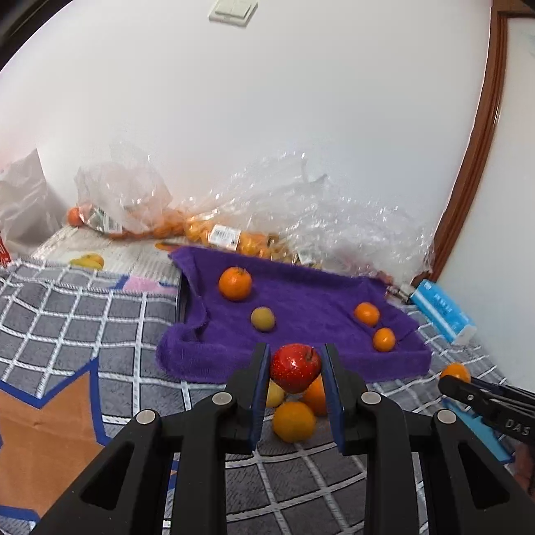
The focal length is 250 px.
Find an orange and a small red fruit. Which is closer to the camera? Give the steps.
Orange: at (293, 420), depth ≈ 16.9 cm
Small red fruit: at (295, 366), depth ≈ 10.5 cm
Depths: 10.5 < 16.9
Closer: small red fruit
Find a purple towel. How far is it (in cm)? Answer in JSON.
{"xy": [311, 303], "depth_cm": 38.4}
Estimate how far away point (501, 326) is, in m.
0.51
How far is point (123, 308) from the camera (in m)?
0.22
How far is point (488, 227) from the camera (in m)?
0.57
